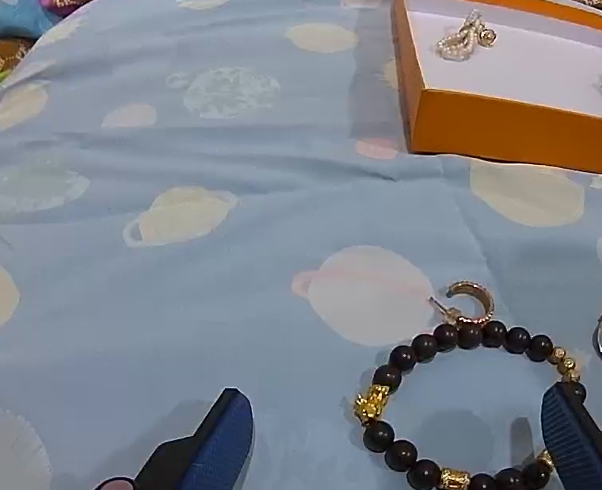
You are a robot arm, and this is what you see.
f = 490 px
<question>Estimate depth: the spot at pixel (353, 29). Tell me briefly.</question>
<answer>The spot at pixel (353, 29) appears at a camera distance of 313 millimeters.</answer>
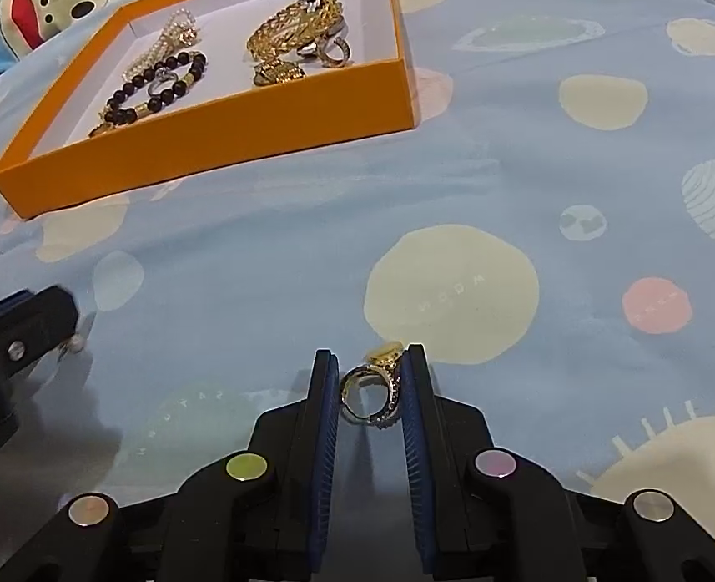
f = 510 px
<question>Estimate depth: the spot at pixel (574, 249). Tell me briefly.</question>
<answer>The spot at pixel (574, 249) appears at a camera distance of 142 millimeters.</answer>
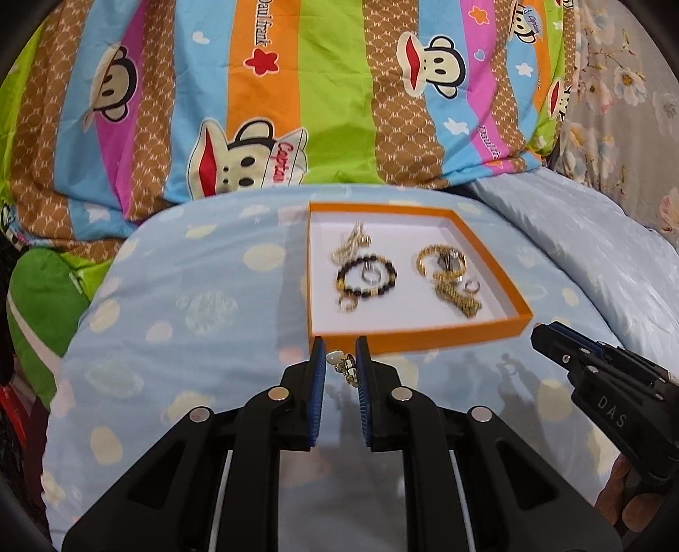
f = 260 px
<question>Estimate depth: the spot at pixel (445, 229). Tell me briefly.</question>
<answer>The spot at pixel (445, 229) appears at a camera distance of 356 millimeters.</answer>
